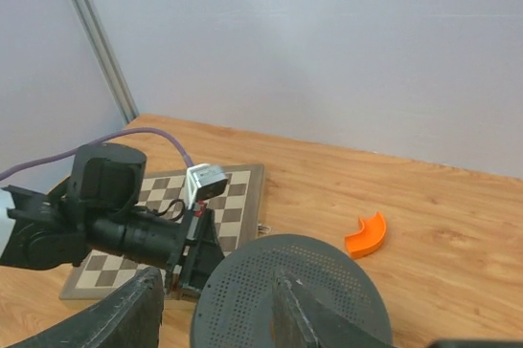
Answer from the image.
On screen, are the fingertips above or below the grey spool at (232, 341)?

above

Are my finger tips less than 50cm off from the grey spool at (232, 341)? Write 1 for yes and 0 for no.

1

